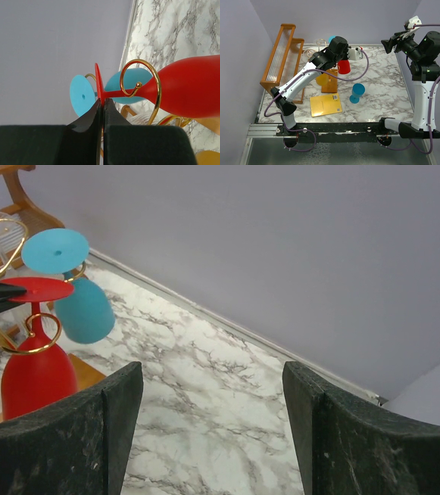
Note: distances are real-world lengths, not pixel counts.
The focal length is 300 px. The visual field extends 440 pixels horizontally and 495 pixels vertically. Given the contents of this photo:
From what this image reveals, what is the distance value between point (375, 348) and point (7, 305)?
669 millimetres

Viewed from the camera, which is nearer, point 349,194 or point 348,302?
point 349,194

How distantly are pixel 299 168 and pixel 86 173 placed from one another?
0.509 m

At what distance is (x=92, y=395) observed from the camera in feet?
0.323

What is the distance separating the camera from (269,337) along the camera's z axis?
2.590 feet

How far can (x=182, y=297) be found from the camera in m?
0.831

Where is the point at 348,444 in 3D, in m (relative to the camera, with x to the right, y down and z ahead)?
(0.032, 0.029, 0.073)

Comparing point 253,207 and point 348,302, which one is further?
point 348,302

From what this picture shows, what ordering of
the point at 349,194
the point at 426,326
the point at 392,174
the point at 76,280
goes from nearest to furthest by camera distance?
the point at 76,280
the point at 392,174
the point at 349,194
the point at 426,326

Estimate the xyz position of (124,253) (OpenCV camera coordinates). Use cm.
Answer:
(-26.5, -21.2, 83.3)

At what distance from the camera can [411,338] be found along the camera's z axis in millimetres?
599

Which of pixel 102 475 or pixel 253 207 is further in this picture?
pixel 253 207

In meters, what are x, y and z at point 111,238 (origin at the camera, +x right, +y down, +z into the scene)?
(-0.295, -0.248, 0.815)

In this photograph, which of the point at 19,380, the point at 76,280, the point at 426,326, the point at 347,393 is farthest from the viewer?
the point at 426,326

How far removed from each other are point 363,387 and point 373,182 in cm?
49.9

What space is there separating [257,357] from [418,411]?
1.194 ft

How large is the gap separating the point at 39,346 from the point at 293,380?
0.302 meters

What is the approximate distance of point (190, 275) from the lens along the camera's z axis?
0.770 m

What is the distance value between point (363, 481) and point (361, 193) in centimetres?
51.2

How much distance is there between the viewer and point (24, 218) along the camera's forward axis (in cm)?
69.3

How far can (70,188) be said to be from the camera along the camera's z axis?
75.8cm

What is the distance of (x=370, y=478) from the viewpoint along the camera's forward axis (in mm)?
65

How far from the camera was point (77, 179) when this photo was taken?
2.386 ft
